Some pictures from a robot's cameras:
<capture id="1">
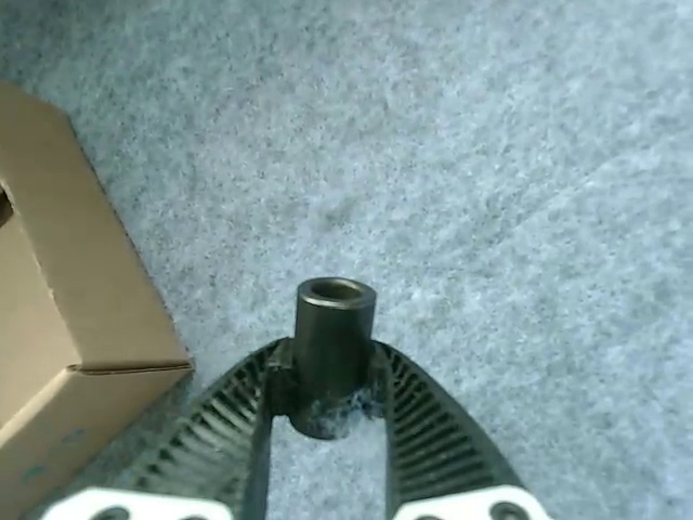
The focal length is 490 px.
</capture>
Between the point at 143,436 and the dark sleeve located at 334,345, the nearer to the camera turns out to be the dark sleeve located at 334,345.
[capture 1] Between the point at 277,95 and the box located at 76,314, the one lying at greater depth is the point at 277,95.
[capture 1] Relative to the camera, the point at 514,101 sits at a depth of 154 mm.
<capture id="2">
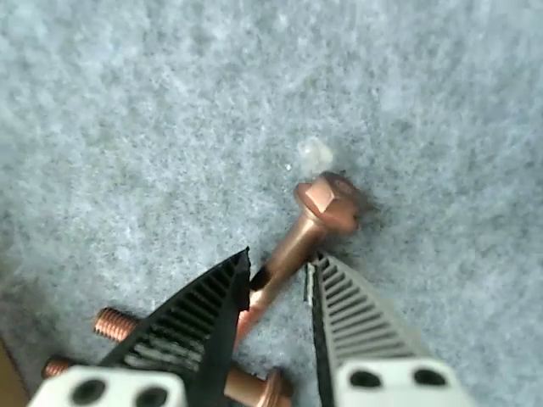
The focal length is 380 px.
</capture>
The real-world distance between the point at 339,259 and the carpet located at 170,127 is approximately 65 mm.
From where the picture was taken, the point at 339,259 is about 121 mm away.
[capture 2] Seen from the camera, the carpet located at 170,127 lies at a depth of 110 mm.
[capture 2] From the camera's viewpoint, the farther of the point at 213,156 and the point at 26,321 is the point at 26,321.
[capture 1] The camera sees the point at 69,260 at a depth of 166 mm.
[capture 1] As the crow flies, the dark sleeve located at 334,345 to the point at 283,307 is 69 mm.
